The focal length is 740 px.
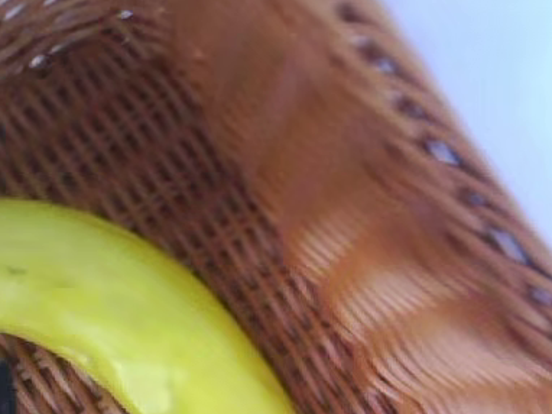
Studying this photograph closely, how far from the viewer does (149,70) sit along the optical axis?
8.98 inches

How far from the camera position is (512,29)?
249 millimetres

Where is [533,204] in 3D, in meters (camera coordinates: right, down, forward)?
(0.084, -0.001, 0.242)

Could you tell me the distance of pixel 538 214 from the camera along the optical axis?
9.52 inches

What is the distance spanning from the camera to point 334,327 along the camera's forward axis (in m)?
0.226

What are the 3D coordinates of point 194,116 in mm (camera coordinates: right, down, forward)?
(-25, -28, 229)

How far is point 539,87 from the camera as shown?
248mm

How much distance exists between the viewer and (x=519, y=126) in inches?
9.66

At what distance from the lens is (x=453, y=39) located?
245 mm

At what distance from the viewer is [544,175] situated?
9.63 inches

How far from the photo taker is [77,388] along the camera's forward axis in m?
0.212
